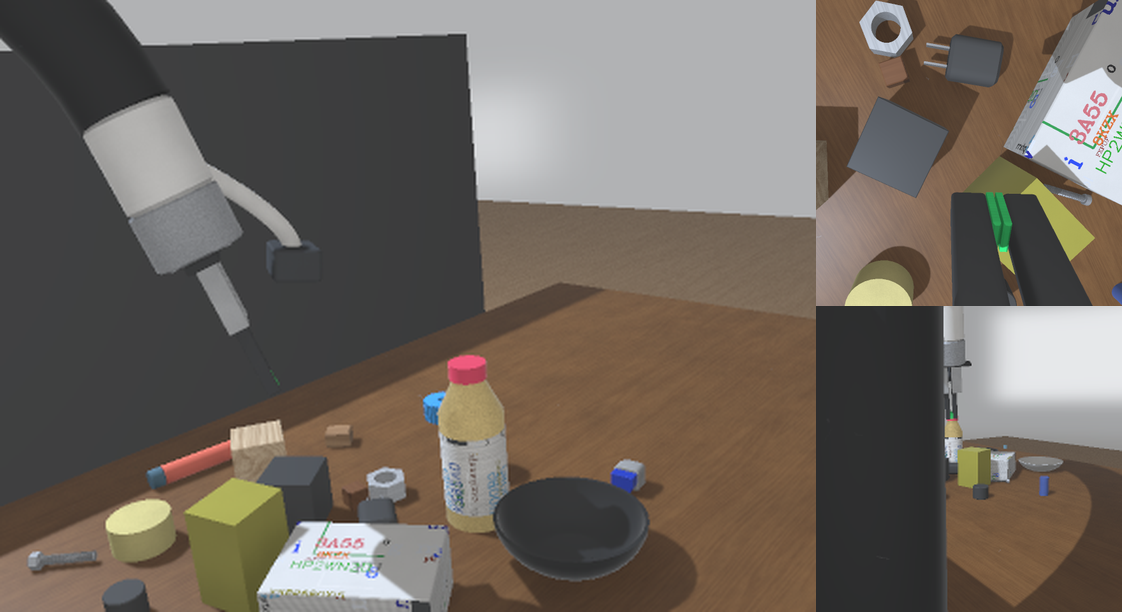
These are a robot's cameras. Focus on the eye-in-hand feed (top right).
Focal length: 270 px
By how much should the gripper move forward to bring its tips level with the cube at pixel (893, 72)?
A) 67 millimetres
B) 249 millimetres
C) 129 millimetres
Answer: C
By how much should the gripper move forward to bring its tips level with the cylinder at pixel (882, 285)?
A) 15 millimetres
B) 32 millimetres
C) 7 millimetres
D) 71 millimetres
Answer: D
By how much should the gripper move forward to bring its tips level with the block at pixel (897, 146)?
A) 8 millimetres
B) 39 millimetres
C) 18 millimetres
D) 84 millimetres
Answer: D
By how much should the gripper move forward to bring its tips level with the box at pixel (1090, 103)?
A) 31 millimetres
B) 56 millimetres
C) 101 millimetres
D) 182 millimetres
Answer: C
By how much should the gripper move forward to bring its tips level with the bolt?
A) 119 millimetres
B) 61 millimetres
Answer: A
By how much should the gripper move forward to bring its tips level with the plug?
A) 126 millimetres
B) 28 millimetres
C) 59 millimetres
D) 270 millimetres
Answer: A
